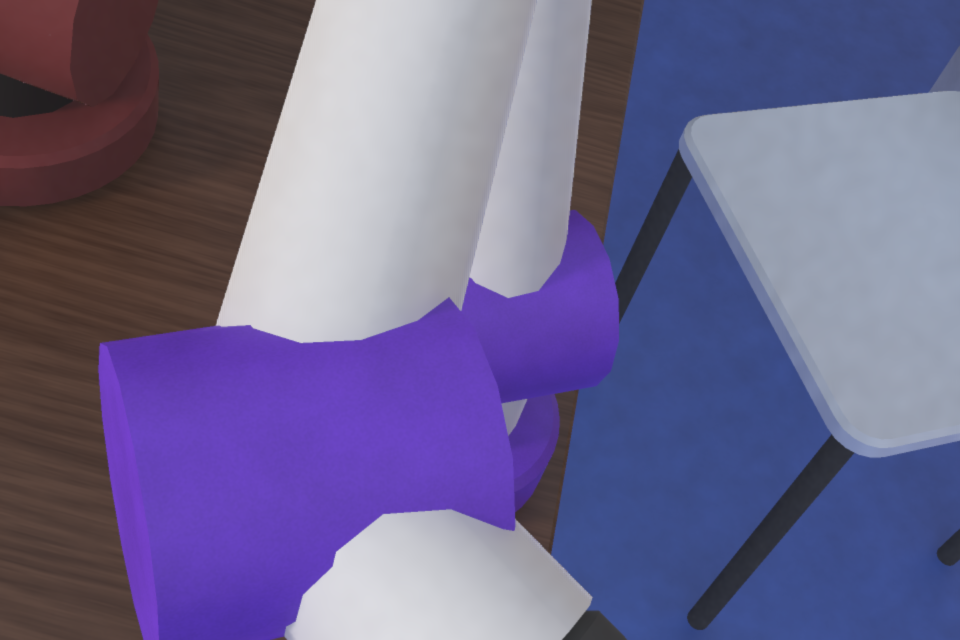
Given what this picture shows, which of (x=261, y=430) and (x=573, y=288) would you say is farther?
(x=573, y=288)

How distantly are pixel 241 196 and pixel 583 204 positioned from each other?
184 millimetres

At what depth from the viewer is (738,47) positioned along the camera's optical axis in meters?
2.296

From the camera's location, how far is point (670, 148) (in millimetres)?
2108

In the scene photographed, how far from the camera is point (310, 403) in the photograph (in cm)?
28.3

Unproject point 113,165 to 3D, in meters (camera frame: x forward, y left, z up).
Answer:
(0.649, 0.180, 0.076)

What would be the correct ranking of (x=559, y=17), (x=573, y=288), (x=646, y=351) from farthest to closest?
(x=646, y=351) > (x=573, y=288) > (x=559, y=17)

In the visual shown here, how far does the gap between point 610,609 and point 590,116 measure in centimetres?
96.4

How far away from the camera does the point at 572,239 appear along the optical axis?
515 millimetres

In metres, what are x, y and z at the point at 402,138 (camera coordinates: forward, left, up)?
(0.313, 0.018, 0.043)

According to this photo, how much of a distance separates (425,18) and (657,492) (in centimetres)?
144.4

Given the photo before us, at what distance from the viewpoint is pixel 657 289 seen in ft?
6.311

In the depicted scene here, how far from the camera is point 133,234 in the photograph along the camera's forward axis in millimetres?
645

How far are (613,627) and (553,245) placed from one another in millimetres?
219

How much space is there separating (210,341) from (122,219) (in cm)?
37.8

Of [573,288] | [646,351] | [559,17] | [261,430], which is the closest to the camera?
[261,430]

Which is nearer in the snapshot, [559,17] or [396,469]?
[396,469]

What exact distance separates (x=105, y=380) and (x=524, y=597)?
109mm

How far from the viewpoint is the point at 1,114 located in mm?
626

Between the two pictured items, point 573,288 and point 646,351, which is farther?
point 646,351

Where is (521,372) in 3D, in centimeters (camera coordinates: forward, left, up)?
(50.7, -1.6, -2.0)

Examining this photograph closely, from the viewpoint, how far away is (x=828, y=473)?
4.293 feet

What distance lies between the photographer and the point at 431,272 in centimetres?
31.1
